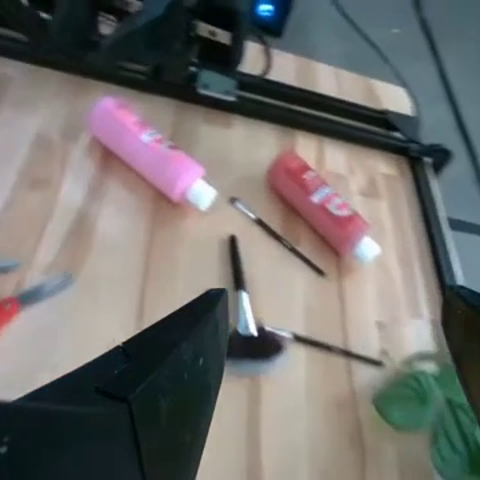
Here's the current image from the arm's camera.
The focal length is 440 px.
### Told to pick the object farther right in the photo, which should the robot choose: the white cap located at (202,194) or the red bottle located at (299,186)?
the red bottle

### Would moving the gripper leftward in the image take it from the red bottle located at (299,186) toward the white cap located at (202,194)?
yes

